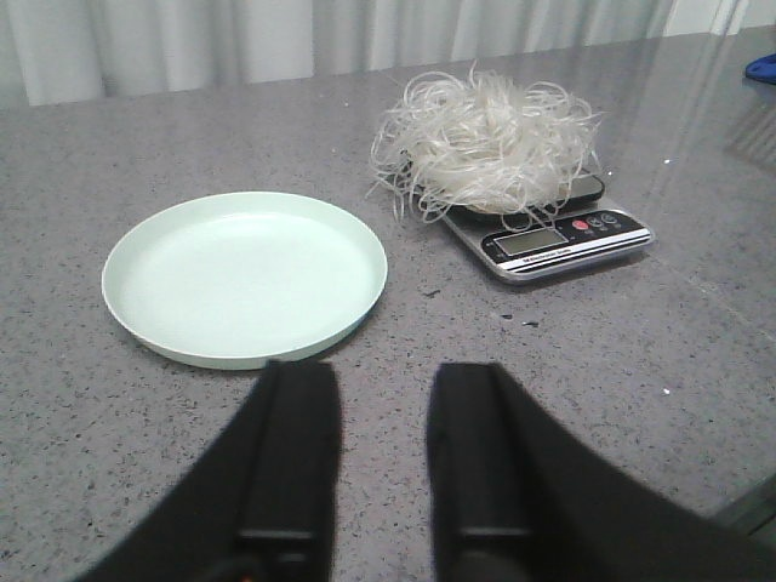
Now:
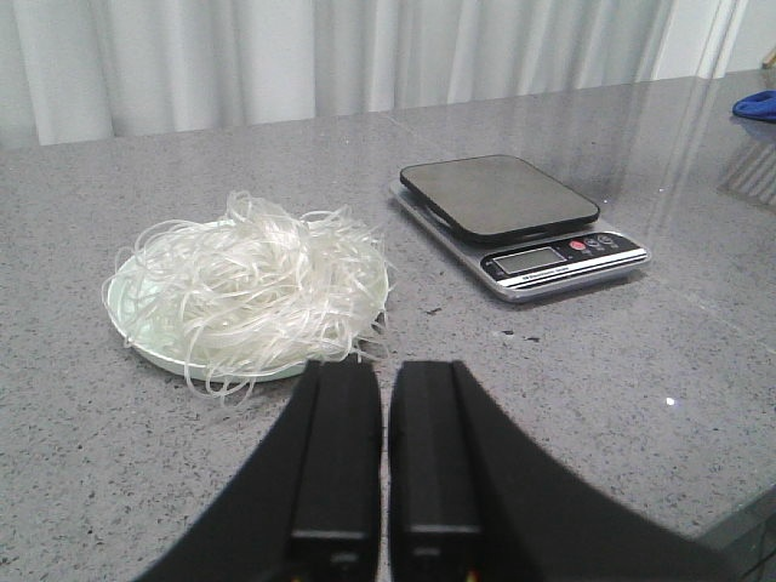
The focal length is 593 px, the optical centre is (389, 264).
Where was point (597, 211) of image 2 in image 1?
[602, 188]
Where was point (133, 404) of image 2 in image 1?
[131, 391]
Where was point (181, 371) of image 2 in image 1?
[176, 358]
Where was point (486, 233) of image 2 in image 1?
[488, 211]
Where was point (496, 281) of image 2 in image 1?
[496, 264]
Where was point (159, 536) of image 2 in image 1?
hidden
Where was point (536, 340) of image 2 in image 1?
[535, 325]
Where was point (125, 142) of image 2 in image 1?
[117, 103]
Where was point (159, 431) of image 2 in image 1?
[157, 419]
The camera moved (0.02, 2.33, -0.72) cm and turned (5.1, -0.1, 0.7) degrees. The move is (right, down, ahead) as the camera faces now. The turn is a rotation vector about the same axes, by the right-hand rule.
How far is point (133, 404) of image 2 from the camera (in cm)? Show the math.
In image 1: (131, 391)
Lens distortion: small
Corrected for the turn = (131, 391) rotated by (-5.1, 0.1, -0.7) degrees = (128, 451)
Parallax in y = 451 - 404 = 47 px
Pixels from centre = 451 - 264 = 187 px
Depth = (focal length * move down - pixels from centre * move ahead) / parallax = (593 * 2.33 - 187 * (-0.72)) / 47 = (1381.69 - (-134.64)) / 47 = 1516.33 / 47 = 32.3 cm
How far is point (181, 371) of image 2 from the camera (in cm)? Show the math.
In image 1: (176, 358)
Lens distortion: small
Corrected for the turn = (176, 358) rotated by (-5.1, 0.1, -0.7) degrees = (175, 416)
Parallax in y = 416 - 371 = 45 px
Pixels from centre = 416 - 264 = 152 px
Depth = (focal length * move down - pixels from centre * move ahead) / parallax = (593 * 2.33 - 152 * (-0.72)) / 45 = (1381.69 - (-109.44)) / 45 = 1491.13 / 45 = 33.1 cm
